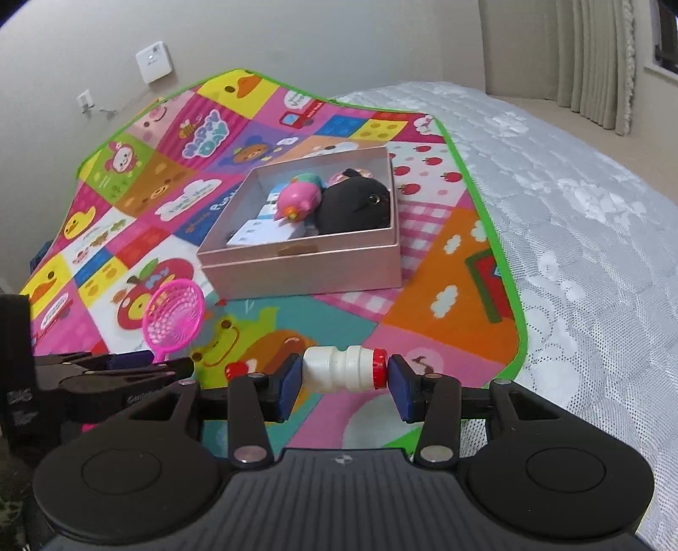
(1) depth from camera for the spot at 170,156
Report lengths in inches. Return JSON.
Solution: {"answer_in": 27.7}
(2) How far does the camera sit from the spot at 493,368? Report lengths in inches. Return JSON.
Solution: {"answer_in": 8.6}
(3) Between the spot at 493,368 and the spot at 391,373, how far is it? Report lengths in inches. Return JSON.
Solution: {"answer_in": 5.4}
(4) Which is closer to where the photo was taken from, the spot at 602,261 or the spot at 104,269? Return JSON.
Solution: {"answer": "spot at 602,261"}
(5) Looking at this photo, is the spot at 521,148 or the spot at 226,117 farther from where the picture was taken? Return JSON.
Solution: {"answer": "spot at 226,117"}
